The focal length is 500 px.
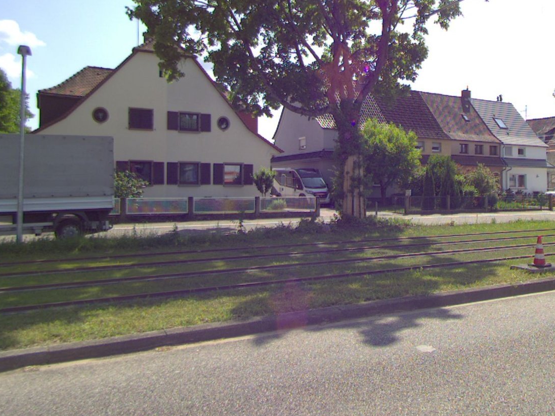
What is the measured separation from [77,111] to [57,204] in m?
14.6

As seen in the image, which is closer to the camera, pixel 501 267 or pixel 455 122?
pixel 501 267

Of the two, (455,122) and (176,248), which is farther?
(455,122)

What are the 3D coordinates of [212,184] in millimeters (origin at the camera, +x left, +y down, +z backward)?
(3687, -1325, -29732)

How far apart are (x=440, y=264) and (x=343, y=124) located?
9471 mm

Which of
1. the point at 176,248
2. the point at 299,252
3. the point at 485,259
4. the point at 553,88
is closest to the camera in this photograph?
the point at 485,259

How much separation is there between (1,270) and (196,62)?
2151 centimetres

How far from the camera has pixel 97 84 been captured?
27030mm

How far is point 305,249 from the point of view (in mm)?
11532

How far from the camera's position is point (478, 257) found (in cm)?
986

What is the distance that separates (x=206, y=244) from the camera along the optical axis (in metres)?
12.8

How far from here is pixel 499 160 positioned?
44.1 meters

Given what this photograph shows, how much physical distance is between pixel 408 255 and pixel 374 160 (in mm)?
23537

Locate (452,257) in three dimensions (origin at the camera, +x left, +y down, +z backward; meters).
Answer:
(-3.68, 1.00, -10.19)

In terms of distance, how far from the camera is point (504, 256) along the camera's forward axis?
9.83m

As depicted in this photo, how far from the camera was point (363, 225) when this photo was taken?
16.1m

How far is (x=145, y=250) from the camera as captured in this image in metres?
11.7

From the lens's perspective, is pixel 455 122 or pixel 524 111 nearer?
pixel 455 122

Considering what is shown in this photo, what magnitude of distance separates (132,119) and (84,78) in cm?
446

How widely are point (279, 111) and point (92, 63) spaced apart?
55.5ft

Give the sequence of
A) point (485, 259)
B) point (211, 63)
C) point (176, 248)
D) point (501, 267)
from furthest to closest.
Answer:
1. point (211, 63)
2. point (176, 248)
3. point (485, 259)
4. point (501, 267)

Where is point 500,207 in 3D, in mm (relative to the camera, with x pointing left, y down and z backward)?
(-14417, -4, -30825)

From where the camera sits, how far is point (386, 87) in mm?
19282
